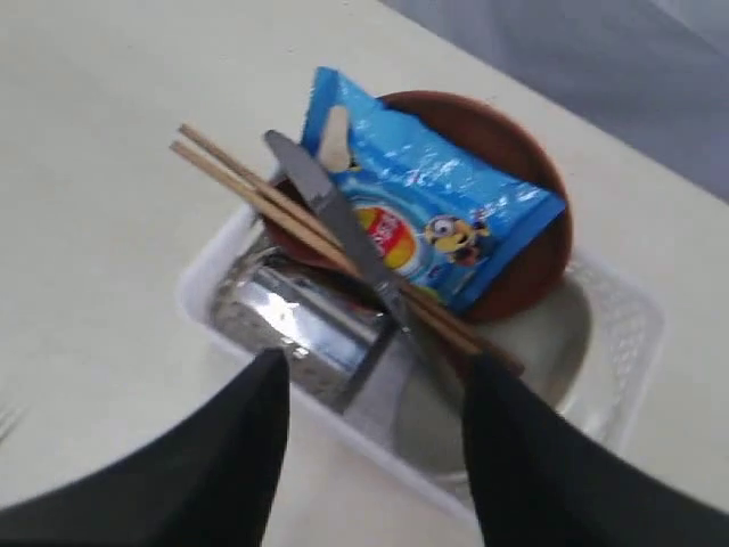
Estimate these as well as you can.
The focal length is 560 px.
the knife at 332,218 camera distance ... 286 mm
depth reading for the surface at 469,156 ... 272 mm
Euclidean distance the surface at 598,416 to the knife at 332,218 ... 157 mm
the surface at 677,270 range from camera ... 407 mm
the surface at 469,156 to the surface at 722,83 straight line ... 471 mm
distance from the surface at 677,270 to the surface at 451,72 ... 221 mm
